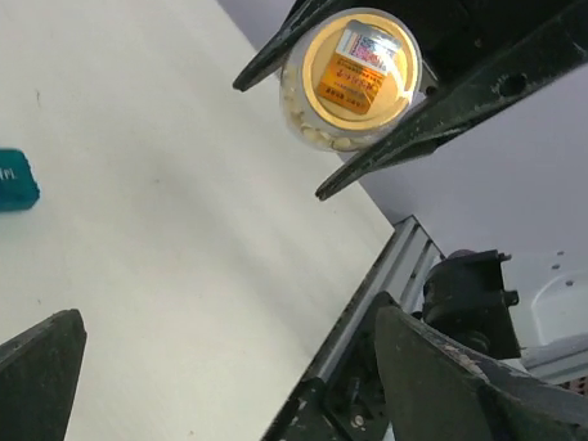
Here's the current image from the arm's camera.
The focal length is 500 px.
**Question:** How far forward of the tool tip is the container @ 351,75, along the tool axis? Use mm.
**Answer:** 65 millimetres

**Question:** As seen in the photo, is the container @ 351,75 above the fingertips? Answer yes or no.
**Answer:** yes

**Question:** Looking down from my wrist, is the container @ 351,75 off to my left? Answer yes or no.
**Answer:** no

